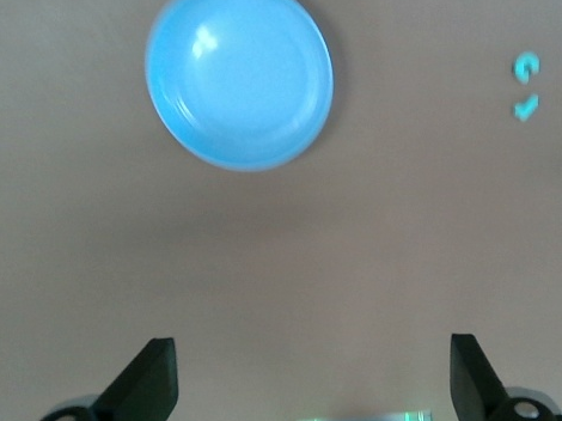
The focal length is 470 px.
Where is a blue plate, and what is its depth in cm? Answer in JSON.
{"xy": [239, 73], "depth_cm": 50.7}
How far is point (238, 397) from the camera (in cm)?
65.1
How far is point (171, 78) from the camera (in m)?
0.503
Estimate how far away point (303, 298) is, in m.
0.597
